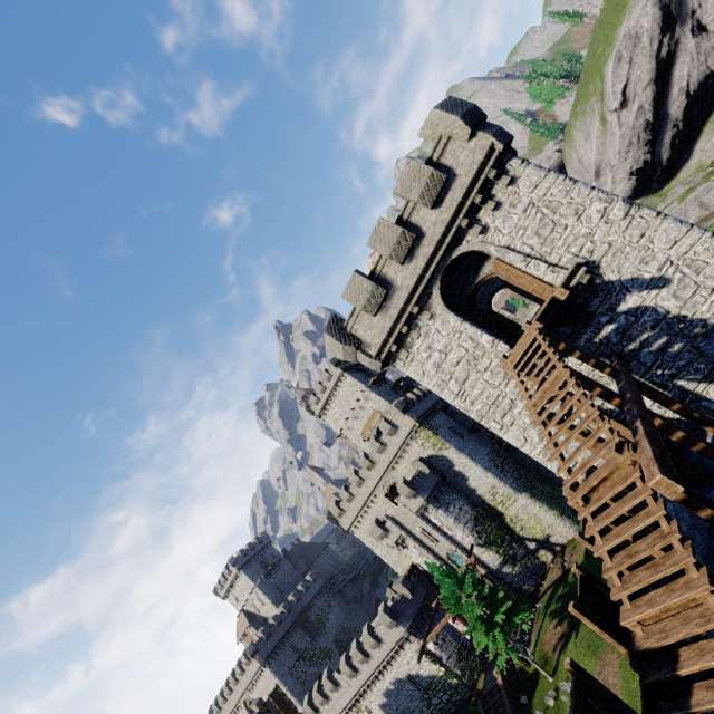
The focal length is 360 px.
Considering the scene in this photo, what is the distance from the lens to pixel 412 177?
47.8 feet

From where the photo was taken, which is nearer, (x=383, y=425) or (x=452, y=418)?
(x=383, y=425)

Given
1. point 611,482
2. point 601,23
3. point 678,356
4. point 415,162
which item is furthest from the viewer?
point 601,23

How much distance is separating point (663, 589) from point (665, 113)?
7390cm

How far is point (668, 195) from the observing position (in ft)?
178

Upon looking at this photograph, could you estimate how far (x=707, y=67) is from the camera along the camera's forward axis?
164ft

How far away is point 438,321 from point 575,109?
234 feet

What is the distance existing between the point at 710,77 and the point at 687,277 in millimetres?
66057

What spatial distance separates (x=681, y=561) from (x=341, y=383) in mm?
56172

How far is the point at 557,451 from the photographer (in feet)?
28.8

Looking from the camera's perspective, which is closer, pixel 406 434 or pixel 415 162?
pixel 415 162

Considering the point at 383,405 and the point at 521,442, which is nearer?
the point at 521,442

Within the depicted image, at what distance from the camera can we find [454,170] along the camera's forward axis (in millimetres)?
14312

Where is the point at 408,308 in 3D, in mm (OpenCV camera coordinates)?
(2294, -2146, 15789)

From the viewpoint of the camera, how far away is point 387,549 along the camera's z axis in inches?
1903

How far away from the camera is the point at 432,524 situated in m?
41.3

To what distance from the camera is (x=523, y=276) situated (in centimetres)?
1458

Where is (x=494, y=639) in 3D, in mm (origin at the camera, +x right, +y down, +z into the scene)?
(10288, 21117, 26656)

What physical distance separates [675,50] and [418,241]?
66971 millimetres

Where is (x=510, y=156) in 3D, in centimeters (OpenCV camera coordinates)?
(598, -781, 1392)

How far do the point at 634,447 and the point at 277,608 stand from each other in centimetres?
8571

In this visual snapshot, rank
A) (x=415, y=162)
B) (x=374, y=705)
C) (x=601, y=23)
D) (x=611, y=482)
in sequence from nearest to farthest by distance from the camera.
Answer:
1. (x=611, y=482)
2. (x=415, y=162)
3. (x=374, y=705)
4. (x=601, y=23)

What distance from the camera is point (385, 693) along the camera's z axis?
4194 cm
